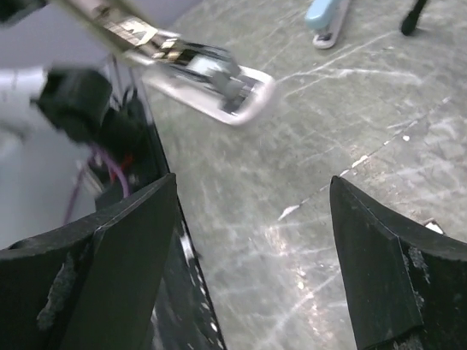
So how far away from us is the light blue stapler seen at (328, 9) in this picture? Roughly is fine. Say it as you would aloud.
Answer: Sixteen inches
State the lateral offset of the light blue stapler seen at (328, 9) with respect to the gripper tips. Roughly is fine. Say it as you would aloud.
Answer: Three inches right
